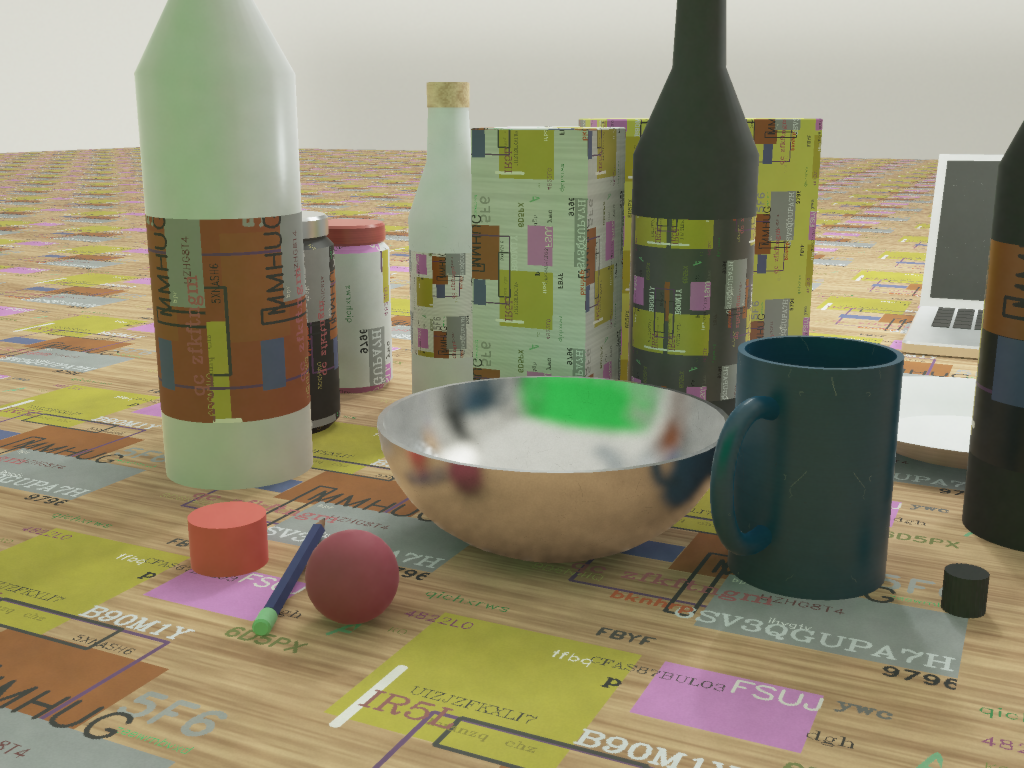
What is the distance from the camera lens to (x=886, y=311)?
1.198 meters

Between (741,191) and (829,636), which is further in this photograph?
(741,191)

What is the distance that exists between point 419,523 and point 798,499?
0.203m

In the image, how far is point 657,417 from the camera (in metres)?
0.616

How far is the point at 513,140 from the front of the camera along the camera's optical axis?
63.4 cm

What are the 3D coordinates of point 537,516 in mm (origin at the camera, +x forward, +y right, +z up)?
(484, 11, -58)

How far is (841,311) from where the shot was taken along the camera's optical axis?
1198 mm

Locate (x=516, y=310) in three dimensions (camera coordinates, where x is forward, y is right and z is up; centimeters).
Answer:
(65.7, 0.3, 4.4)

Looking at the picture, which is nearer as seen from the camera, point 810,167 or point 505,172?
point 505,172

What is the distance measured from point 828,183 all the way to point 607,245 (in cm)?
275.9

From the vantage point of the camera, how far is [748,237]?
0.664m

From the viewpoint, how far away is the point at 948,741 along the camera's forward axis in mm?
385

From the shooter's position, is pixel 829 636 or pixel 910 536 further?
pixel 910 536

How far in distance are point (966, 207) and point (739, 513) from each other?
81.2 centimetres

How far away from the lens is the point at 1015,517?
54.8 cm

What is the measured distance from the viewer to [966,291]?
1152 millimetres

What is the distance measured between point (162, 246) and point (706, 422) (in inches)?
12.31
